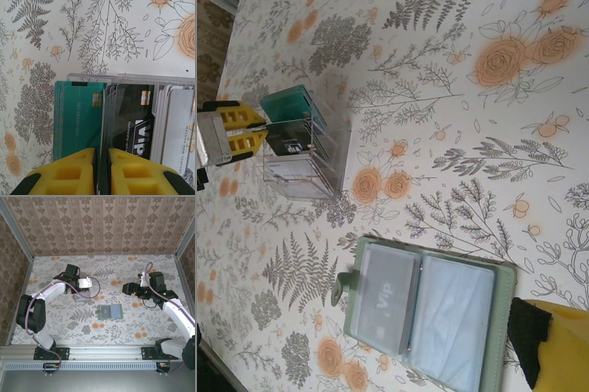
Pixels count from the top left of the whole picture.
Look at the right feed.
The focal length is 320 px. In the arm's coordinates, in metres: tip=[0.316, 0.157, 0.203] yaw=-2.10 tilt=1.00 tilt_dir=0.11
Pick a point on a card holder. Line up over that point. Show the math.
Card holder: at (457, 319)
Where the gripper would land: (533, 299)
Gap right in the image: about -0.056 m
Gap up in the image: about -0.014 m
Image right, in the arm's axes = (cos(yaw), sin(yaw)) = (cos(-2.10), sin(-2.10)) = (-0.505, -0.863)
Image up, in the arm's axes = (-sin(yaw), cos(yaw)) = (0.863, -0.505)
Move = gap right * image right + gap up * image up = -0.056 * (-0.505, -0.863) + (-0.014) * (0.863, -0.505) = (0.016, 0.055) m
Goal = tip + move = (0.316, 0.157) + (0.016, 0.055) = (0.332, 0.212) m
Length of the move = sqrt(0.016^2 + 0.055^2) = 0.057 m
Lined up already (within 0.02 m)? 0.057 >= 0.02, so no
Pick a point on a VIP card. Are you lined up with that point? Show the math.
VIP card: at (384, 309)
Where the gripper would land: (533, 299)
Gap right in the image: about -0.128 m
Gap up in the image: about -0.007 m
Image right, in the arm's axes = (cos(yaw), sin(yaw)) = (cos(-2.10), sin(-2.10)) = (-0.505, -0.863)
Image up, in the arm's axes = (-sin(yaw), cos(yaw)) = (0.863, -0.505)
Move = gap right * image right + gap up * image up = -0.128 * (-0.505, -0.863) + (-0.007) * (0.863, -0.505) = (0.059, 0.114) m
Goal = tip + move = (0.316, 0.157) + (0.059, 0.114) = (0.375, 0.271) m
Length of the move = sqrt(0.059^2 + 0.114^2) = 0.128 m
Lined up (within 0.02 m)? 0.128 >= 0.02, so no
